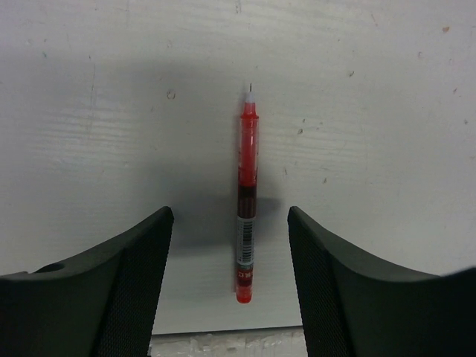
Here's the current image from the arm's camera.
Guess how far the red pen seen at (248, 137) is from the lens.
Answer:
Somewhere near 5.4 inches.
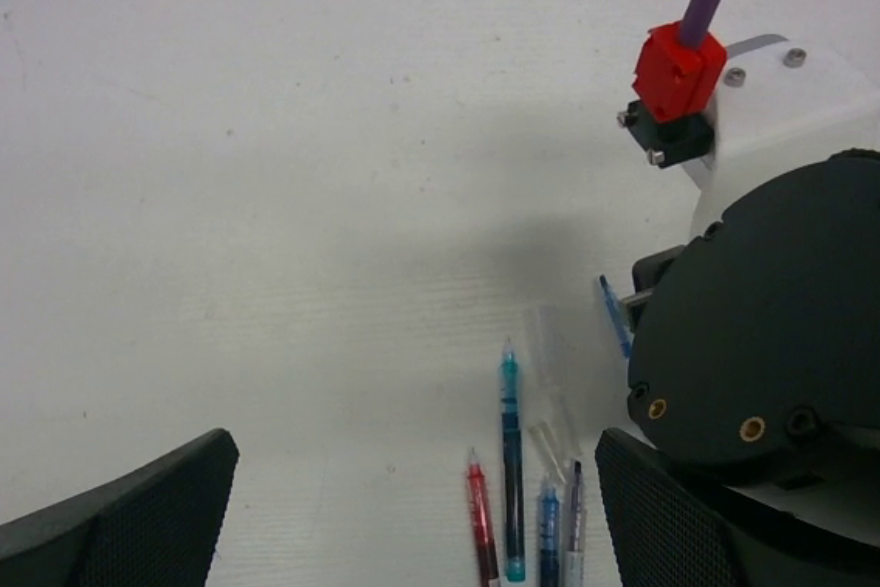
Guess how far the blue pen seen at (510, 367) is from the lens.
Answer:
Somewhere near 12.2 inches.
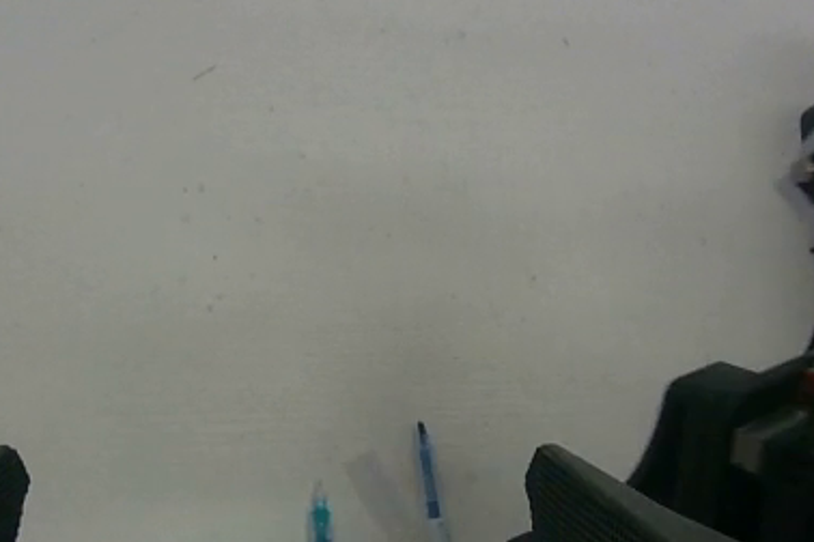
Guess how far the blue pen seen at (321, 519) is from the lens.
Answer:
Somewhere near 14.8 inches.
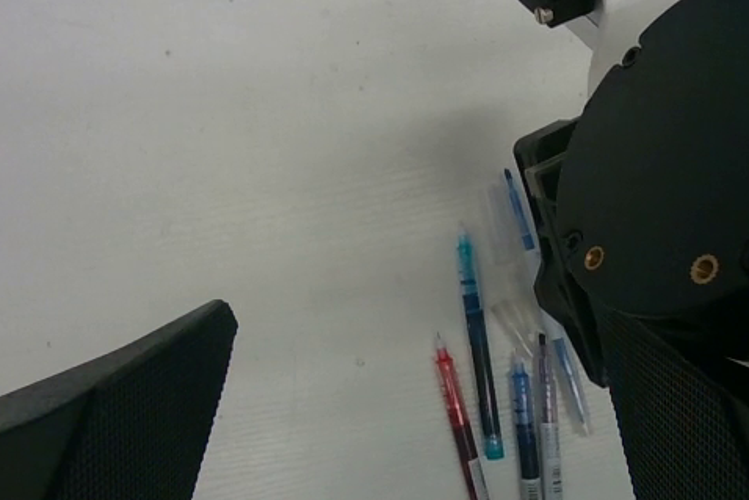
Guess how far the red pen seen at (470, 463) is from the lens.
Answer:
Somewhere near 12.2 inches.
